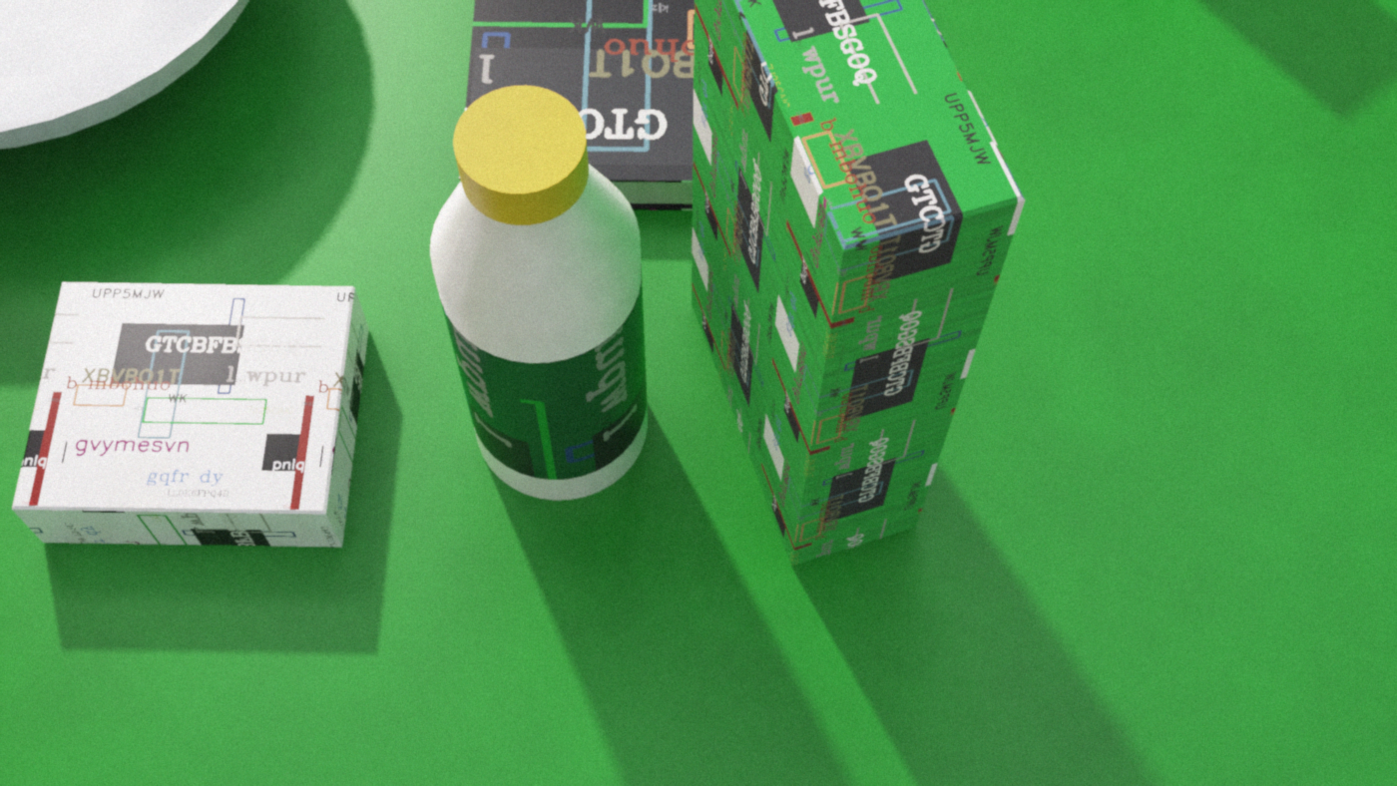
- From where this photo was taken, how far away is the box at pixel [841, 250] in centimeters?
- Approximately 32.5 cm
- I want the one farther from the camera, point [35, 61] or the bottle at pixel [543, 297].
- Point [35, 61]
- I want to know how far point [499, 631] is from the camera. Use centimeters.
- Approximately 46.8 cm
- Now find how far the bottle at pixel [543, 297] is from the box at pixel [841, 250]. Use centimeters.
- Approximately 9.3 cm
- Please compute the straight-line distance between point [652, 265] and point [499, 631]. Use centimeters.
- Approximately 13.0 cm
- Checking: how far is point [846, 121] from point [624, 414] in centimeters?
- Approximately 14.5 cm
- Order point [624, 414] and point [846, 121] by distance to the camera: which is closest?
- Point [846, 121]
